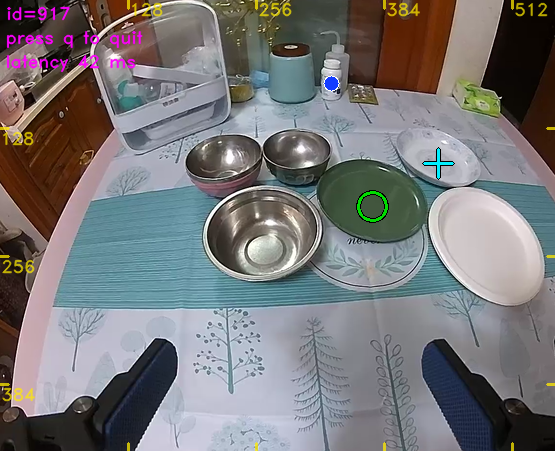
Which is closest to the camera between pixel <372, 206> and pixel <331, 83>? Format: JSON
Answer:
{"estimate": "pixel <372, 206>"}
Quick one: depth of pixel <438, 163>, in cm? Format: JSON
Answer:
{"estimate_cm": 50.8}
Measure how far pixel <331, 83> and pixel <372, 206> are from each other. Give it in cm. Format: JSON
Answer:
{"estimate_cm": 37.5}
